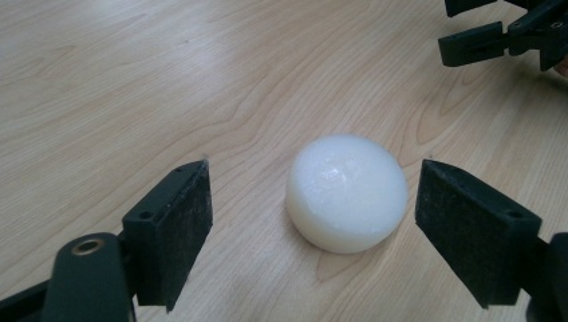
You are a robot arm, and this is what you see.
gripper opening for the white soap bar (centimetres) ... 6
range to the white soap bar (centimetres) ... 15
